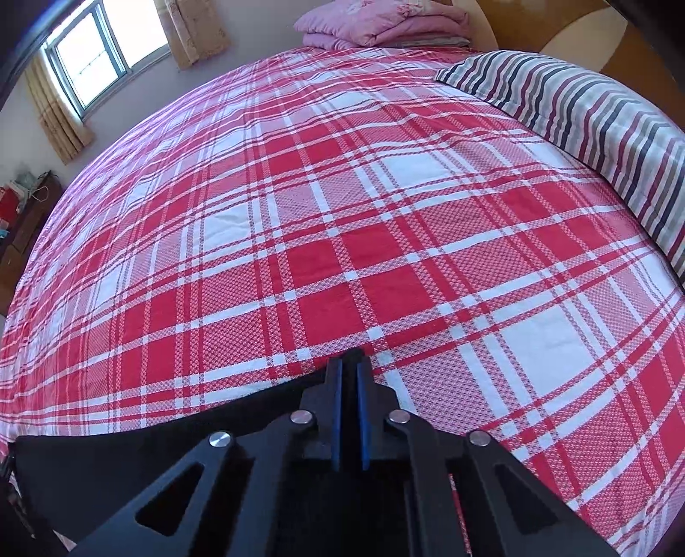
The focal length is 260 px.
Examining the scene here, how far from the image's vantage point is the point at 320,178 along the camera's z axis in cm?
20.3

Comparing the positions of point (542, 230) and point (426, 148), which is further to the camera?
point (426, 148)

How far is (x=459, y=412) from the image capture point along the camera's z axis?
105 mm

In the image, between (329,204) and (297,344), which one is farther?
(329,204)

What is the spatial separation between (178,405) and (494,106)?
17.73 inches

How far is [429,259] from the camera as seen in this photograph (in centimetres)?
15.1

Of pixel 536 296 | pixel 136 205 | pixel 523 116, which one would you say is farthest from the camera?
pixel 136 205

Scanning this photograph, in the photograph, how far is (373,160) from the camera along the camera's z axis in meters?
0.203

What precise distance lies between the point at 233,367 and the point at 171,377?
0.053m

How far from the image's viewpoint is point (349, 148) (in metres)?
0.219

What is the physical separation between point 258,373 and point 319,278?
6.6 cm

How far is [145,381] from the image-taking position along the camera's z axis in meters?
0.143

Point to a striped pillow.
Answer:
(599, 128)

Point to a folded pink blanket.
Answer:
(380, 22)

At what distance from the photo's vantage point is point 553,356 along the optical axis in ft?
0.343

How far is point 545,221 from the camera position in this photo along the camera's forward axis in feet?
0.486

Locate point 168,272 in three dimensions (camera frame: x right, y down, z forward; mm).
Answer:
(-150, -18, 186)

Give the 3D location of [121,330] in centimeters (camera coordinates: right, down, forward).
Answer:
(-19.8, 3.2, 16.9)
